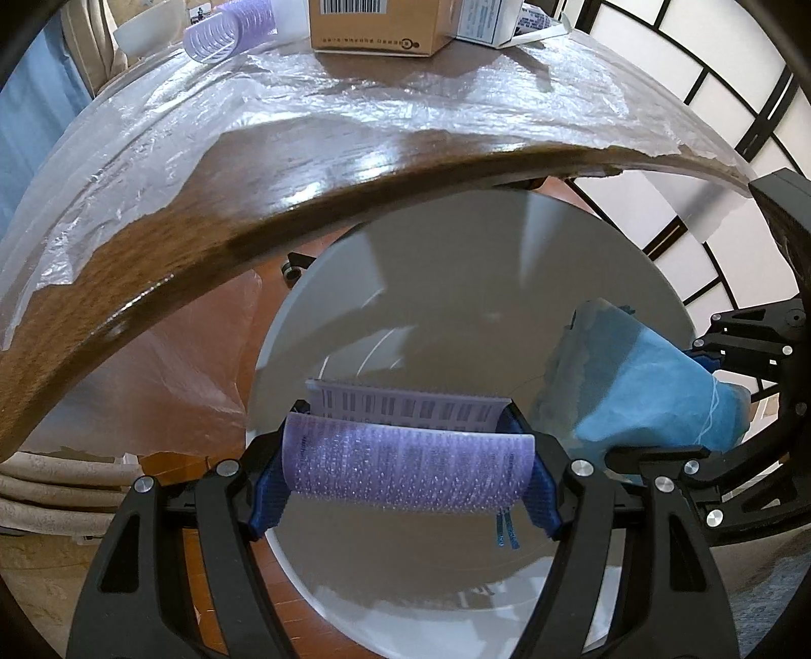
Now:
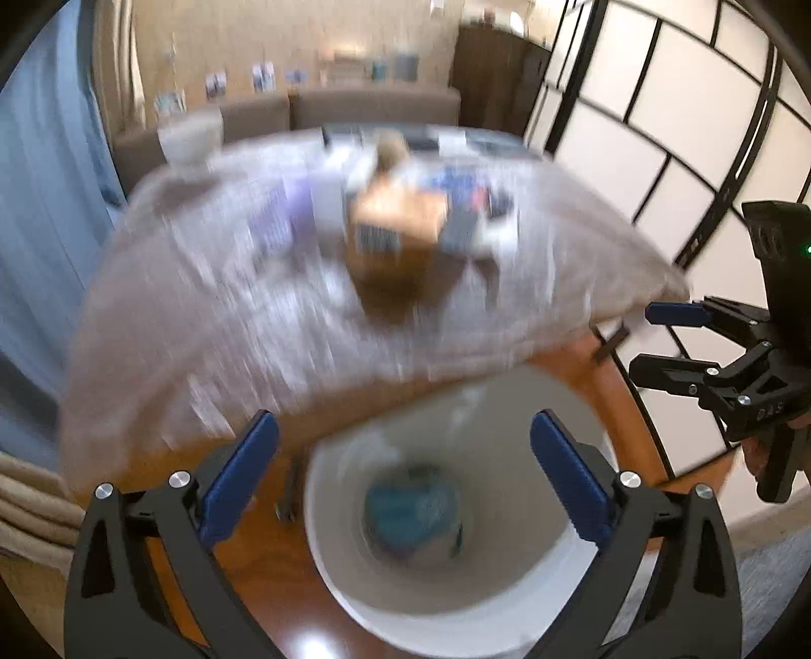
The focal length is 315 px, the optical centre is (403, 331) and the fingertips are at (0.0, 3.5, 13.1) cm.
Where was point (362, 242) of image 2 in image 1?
[329, 3]
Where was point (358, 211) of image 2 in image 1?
out of view
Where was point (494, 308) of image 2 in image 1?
[550, 89]
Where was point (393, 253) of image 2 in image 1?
[376, 2]
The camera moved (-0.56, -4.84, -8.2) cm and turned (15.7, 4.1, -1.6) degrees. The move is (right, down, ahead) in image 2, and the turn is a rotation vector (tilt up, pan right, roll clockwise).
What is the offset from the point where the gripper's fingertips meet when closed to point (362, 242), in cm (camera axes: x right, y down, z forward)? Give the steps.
Same point in image 1: (329, 3)
Lens distortion: too large to triangulate
Estimated depth ≈ 17.2 cm
Right of the camera ≈ -2.3 cm
Down from the camera ≈ -5.1 cm
From the fingertips = (right, down, depth) - fingertips = (-2.3, -5.1, 17.2) - (0.0, 3.5, 13.1) = (-2.3, -8.6, 4.1) cm
Between the fingers? no
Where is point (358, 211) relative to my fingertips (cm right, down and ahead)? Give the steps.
Same point in image 1: out of view, so can't triangulate
Estimated depth ≈ 15.8 cm
Right of the camera ≈ -2.4 cm
Down from the camera ≈ -6.4 cm
From the fingertips = (right, down, depth) - fingertips = (-2.4, -6.4, 15.8) - (0.0, 3.5, 13.1) = (-2.4, -9.9, 2.7) cm
Between the fingers? no
